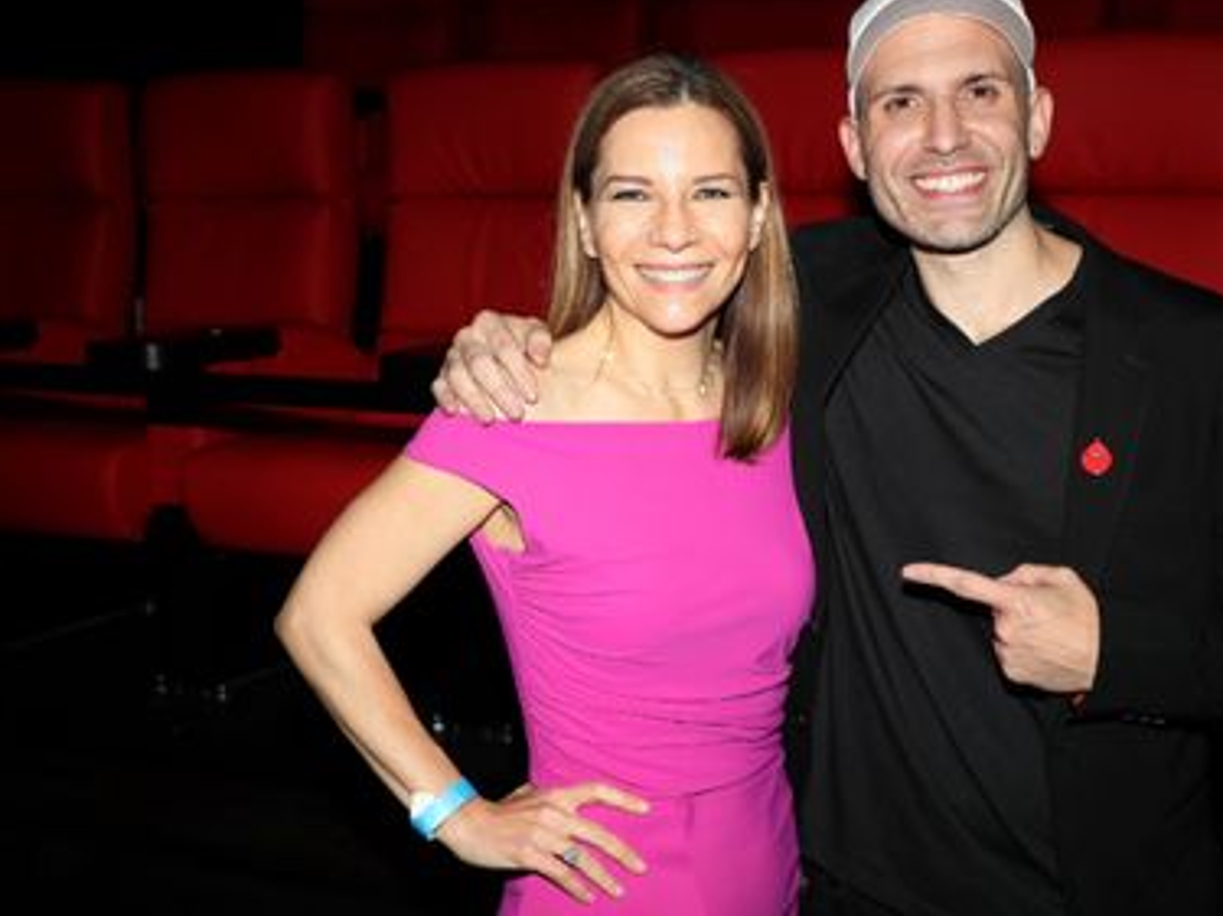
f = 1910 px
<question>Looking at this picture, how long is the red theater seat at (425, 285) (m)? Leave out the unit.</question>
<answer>1.000</answer>
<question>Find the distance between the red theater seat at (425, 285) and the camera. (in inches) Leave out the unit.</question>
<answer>134.4</answer>
